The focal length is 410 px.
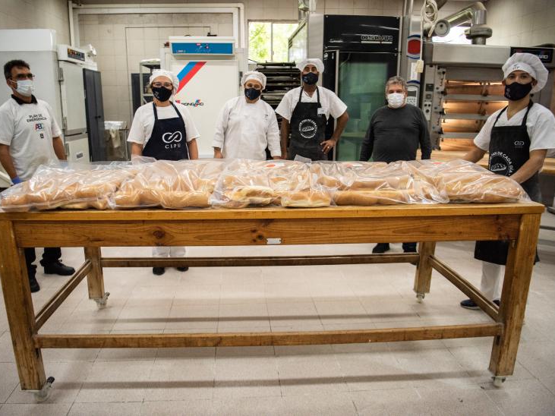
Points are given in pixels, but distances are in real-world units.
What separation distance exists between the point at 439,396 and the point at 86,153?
5.34 meters

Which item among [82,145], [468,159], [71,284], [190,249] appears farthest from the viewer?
[82,145]

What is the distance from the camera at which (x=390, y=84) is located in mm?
3259

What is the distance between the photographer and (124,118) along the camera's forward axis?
25.8ft

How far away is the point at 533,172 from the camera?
2.27 m

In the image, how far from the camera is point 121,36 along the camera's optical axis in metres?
7.50

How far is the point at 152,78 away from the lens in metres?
2.97

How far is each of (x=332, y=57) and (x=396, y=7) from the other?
4.16 m

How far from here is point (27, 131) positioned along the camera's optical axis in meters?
2.88

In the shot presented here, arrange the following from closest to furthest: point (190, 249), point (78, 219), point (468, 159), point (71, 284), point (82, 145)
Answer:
point (78, 219) < point (71, 284) < point (468, 159) < point (190, 249) < point (82, 145)

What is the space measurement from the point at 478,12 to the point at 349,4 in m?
2.79

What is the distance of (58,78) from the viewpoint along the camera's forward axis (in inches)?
192

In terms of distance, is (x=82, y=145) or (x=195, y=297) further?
(x=82, y=145)

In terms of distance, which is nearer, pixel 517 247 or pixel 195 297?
pixel 517 247

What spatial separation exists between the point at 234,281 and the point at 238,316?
0.53 meters

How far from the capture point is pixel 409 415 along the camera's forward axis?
5.61 feet

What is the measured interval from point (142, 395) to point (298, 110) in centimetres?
260

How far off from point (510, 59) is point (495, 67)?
261 centimetres

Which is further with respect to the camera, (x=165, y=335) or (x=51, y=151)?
(x=51, y=151)

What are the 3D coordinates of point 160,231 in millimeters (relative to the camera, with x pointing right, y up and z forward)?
(-458, -94, 1581)

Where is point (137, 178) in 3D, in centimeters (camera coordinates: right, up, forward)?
(-58, 12, 167)

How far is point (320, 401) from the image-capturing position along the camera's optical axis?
1791mm

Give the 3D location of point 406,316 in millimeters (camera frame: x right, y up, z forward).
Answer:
(796, -668, 2523)
